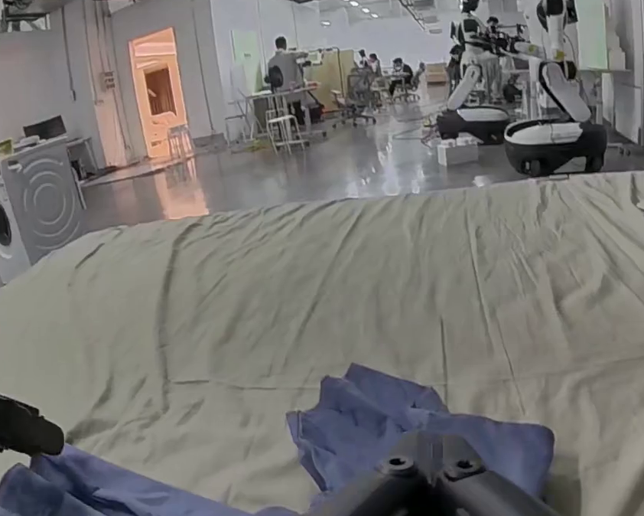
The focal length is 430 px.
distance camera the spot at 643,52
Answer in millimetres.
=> 2477 mm
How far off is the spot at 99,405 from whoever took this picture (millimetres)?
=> 536 mm
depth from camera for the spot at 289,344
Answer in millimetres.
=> 591 mm
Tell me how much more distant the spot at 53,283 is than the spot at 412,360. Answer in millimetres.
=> 545 mm
